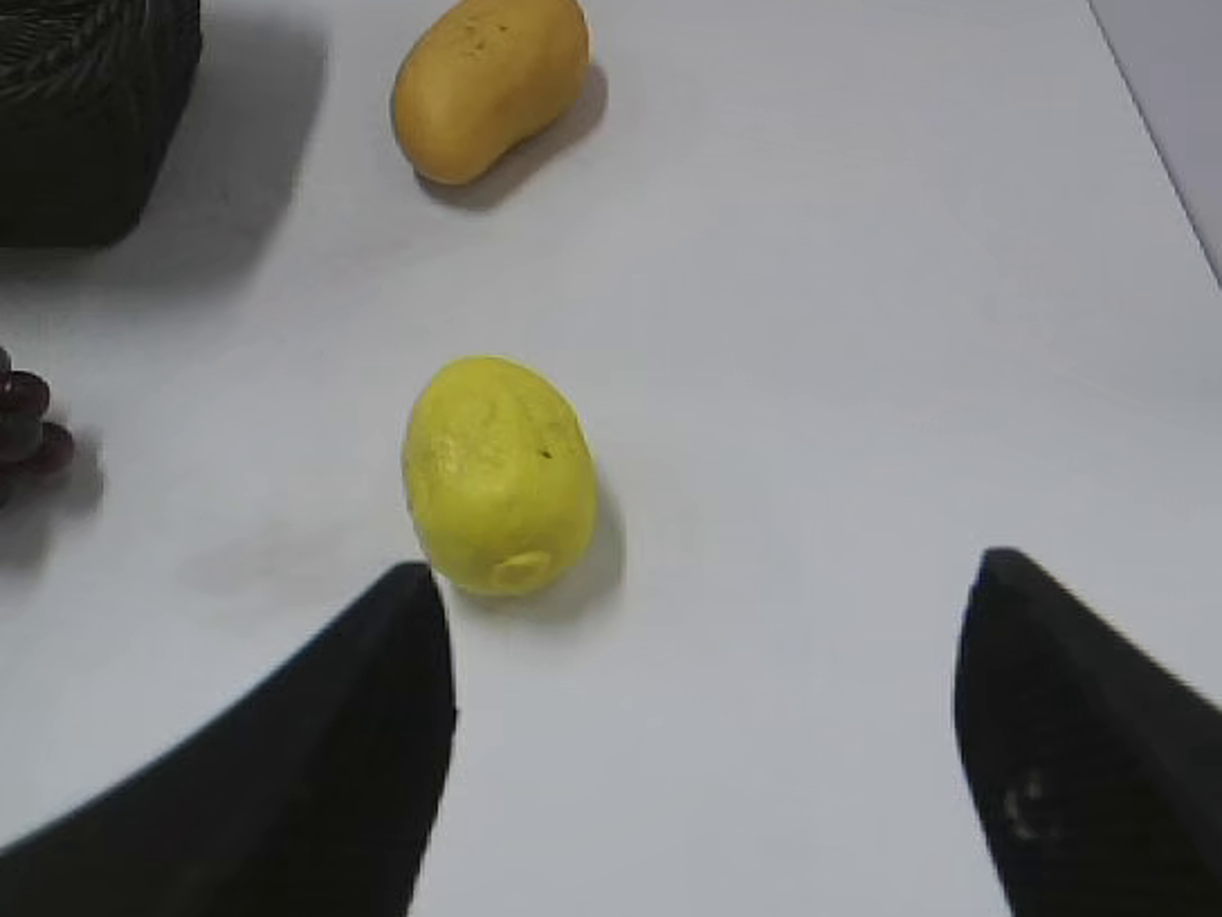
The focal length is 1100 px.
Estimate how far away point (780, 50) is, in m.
0.553
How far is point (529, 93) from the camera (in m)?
0.477
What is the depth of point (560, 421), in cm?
33.9
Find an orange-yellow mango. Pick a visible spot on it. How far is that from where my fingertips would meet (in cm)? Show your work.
Where the fingertips would meet: at (713, 648), depth ≈ 12.1 cm
Orange-yellow mango: at (490, 79), depth ≈ 46.3 cm
Ahead = object depth - fingertip depth = 46.3 - 12.1 = 34.2 cm
Right of the fingertips ≈ -9.6 cm
Down from the fingertips ≈ -16.7 cm
Total distance = sqrt(ahead^2 + right^2 + down^2) = sqrt(34.2^2 + (-9.6)^2 + (-16.7)^2) = 39.3 cm
